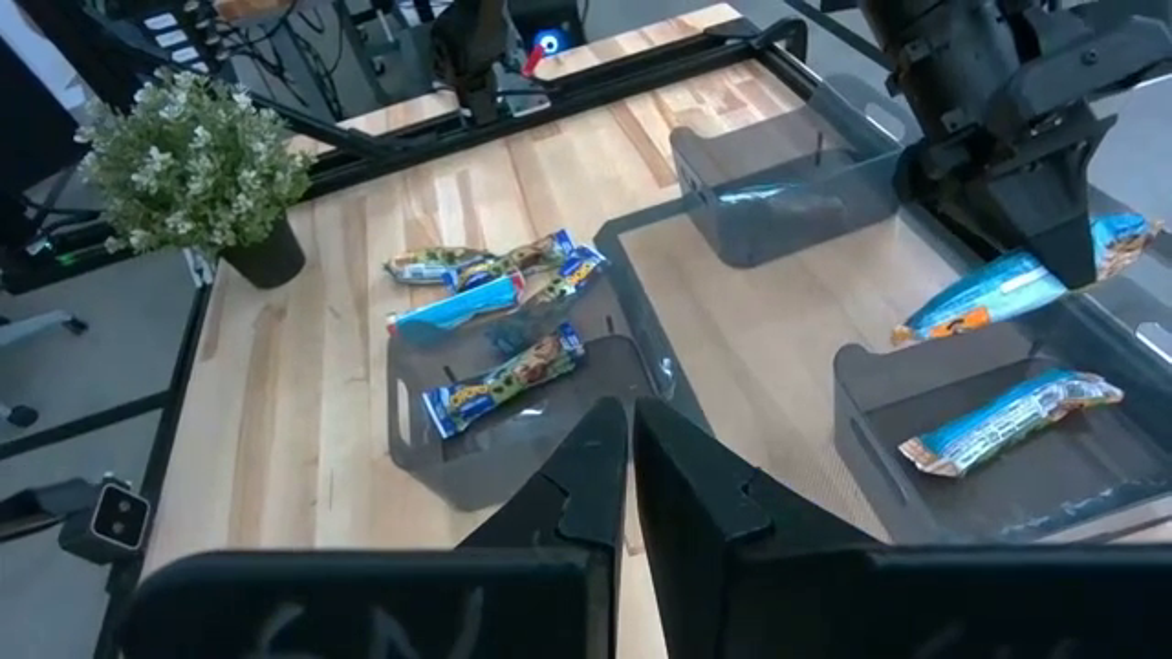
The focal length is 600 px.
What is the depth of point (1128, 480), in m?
0.362
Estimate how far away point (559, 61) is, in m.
0.858
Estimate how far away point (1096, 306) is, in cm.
37.8
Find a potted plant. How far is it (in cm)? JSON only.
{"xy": [193, 171], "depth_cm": 51.0}
